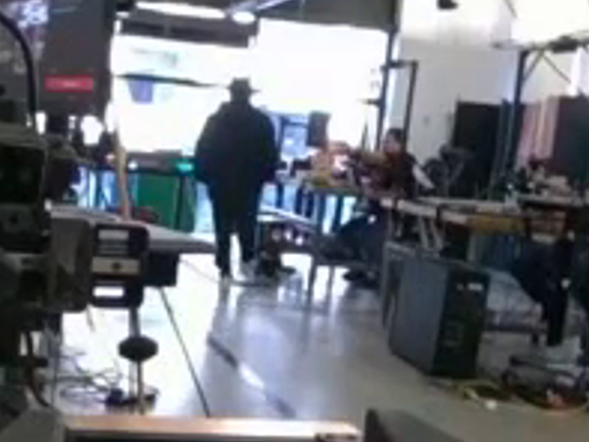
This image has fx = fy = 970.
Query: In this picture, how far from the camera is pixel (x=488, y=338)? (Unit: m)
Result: 5.365
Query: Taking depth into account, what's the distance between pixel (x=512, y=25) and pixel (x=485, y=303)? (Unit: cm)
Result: 185.5
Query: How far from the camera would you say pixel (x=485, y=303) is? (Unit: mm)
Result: 4987
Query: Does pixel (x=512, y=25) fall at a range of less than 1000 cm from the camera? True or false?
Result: True
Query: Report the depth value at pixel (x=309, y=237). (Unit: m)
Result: 5.823
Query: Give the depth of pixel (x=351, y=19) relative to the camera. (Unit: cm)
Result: 581.8
